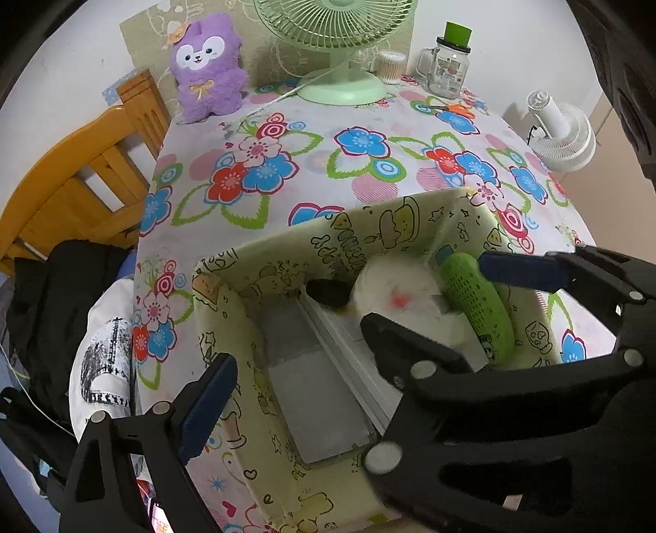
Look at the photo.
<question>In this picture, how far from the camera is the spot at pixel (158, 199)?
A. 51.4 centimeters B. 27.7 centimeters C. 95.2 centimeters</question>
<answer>B.</answer>
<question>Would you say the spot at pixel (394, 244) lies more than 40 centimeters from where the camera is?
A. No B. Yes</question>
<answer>A.</answer>
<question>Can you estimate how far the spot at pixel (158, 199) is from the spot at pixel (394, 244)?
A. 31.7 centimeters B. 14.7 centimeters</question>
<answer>A.</answer>
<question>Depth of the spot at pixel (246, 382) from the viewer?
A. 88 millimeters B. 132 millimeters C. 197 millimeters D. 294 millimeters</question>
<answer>B.</answer>
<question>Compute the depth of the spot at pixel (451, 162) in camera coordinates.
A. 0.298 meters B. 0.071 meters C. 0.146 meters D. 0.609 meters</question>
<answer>A.</answer>
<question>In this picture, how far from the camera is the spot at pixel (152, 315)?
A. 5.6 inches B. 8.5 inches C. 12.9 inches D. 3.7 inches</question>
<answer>B.</answer>
